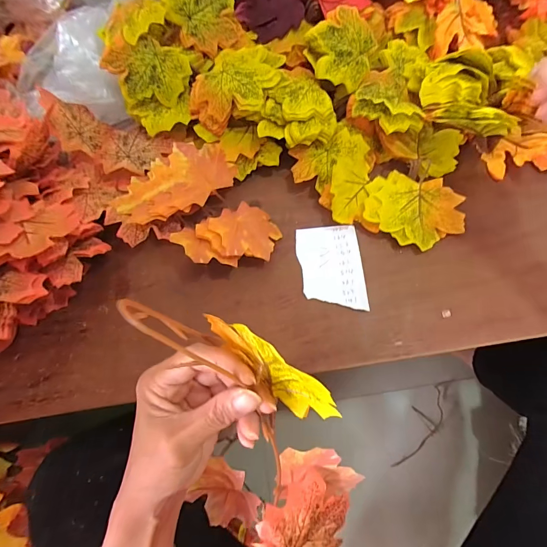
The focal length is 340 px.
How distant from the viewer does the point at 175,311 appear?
1.167 ft

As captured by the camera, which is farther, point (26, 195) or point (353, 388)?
point (353, 388)

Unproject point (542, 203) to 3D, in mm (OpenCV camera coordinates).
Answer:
(305, -80, 387)

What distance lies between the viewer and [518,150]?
39.5 centimetres

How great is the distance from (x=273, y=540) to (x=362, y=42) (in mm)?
513

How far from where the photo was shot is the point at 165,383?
0.22 meters

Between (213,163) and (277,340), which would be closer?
(277,340)

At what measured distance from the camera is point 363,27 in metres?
0.41

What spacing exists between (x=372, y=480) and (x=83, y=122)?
0.80 metres

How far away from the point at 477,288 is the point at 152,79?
0.43 metres

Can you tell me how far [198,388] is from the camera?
0.778 feet

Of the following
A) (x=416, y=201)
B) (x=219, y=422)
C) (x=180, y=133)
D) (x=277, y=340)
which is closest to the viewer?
(x=219, y=422)

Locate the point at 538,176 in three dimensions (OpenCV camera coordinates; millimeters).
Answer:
(309, -113, 396)

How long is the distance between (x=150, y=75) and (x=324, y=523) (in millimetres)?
487

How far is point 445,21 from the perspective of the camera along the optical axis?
43.6cm

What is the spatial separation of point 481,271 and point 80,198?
433 millimetres

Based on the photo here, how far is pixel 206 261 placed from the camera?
1.086ft

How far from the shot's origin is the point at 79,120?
0.41 m

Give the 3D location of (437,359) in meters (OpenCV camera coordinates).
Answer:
(0.364, 0.190, 0.754)

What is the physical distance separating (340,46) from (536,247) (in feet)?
1.05

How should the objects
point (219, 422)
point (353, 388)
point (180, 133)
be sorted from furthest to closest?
point (353, 388) > point (180, 133) > point (219, 422)

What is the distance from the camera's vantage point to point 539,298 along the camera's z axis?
1.136ft

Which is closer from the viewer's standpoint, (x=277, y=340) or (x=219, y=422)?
(x=219, y=422)
